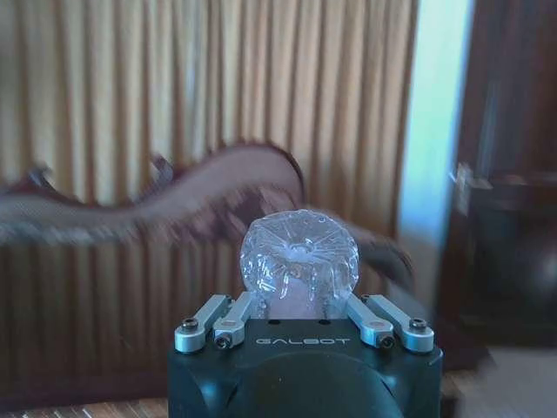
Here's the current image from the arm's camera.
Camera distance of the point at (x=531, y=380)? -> 150.8 cm.
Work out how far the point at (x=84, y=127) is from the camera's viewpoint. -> 209.4 cm.
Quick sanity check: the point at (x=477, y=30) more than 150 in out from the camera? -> No.
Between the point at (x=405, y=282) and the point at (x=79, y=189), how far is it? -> 197.8 cm.
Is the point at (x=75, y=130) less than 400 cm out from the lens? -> Yes.
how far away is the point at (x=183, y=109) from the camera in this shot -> 217.8 cm.
